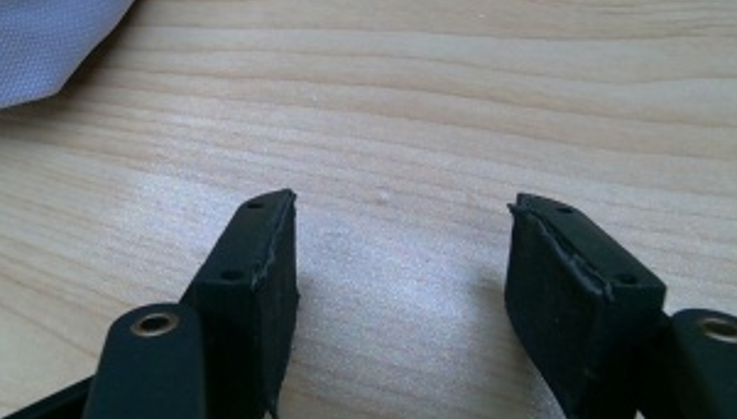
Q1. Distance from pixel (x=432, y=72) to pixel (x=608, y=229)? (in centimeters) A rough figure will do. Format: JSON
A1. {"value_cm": 6}

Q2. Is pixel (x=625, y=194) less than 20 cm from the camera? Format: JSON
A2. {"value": true}

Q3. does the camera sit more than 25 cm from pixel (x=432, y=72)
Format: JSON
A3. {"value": false}

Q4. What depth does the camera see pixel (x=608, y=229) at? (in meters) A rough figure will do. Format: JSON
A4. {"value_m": 0.12}

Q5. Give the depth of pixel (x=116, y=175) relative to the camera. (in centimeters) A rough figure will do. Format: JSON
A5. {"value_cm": 12}

